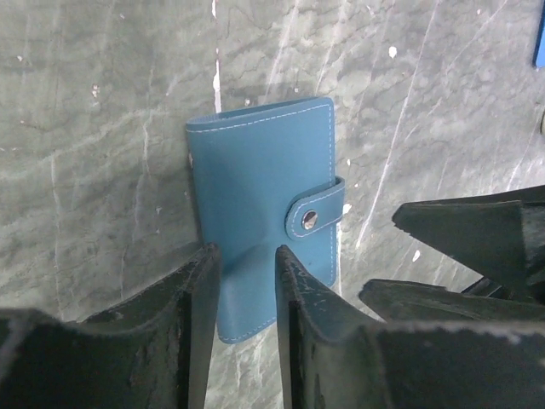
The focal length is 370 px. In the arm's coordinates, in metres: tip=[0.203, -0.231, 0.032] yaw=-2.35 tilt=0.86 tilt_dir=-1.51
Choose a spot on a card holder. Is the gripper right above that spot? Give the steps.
Card holder: pixel (269, 187)
Spot straight below the gripper: (232, 241)
Gap right in the picture ≈ 0.019 m
Gap up in the picture ≈ 0.023 m
Picture right, in the arm's axes = (cos(yaw), sin(yaw)) = (cos(-2.35), sin(-2.35)) = (-0.703, -0.711)
Picture up, in the arm's axes = (-sin(yaw), cos(yaw)) = (0.711, -0.703)
Move = gap right × picture right + gap up × picture up = 0.019 × (-0.703, -0.711) + 0.023 × (0.711, -0.703) = (0.003, -0.030) m
New position = tip + move = (0.203, -0.231) + (0.003, -0.030) = (0.206, -0.261) m
Distance to move = √(0.003² + (-0.030)²) = 0.030 m
Lined up (within 0.02 m)? 0.030 ≥ 0.02, so no
